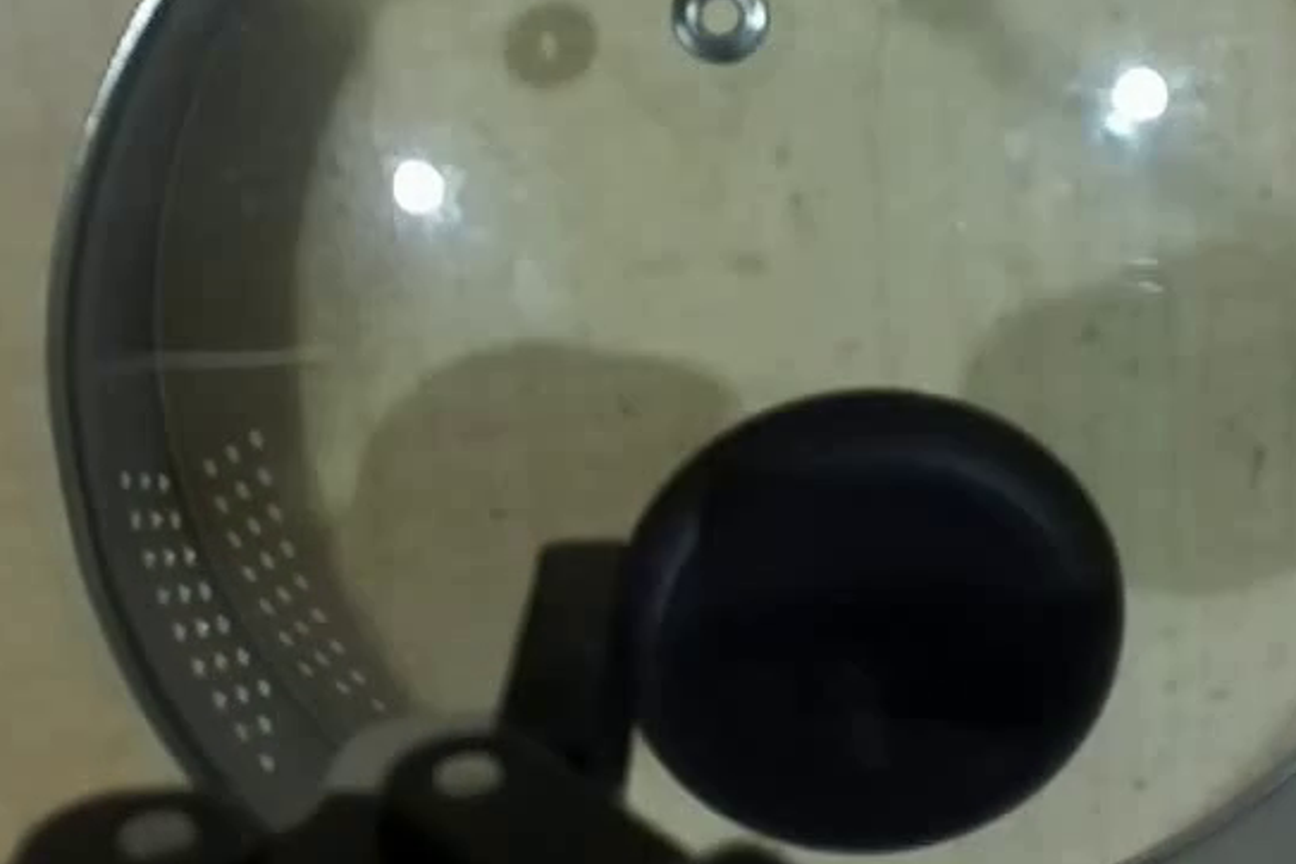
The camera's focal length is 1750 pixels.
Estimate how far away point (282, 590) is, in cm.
26.7
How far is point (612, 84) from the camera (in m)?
0.242
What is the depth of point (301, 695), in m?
0.268
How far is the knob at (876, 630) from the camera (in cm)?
19.0
